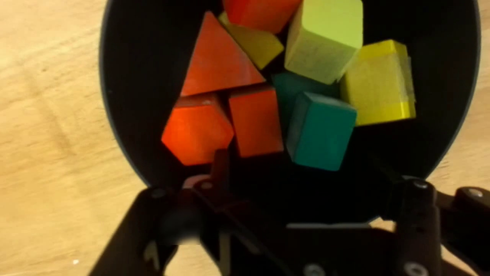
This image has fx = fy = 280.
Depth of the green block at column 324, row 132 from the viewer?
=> 133 millimeters
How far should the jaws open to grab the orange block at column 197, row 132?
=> 39 millimeters
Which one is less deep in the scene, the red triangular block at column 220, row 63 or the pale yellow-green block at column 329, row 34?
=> the pale yellow-green block
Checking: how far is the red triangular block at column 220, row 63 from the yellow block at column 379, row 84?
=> 81 millimeters
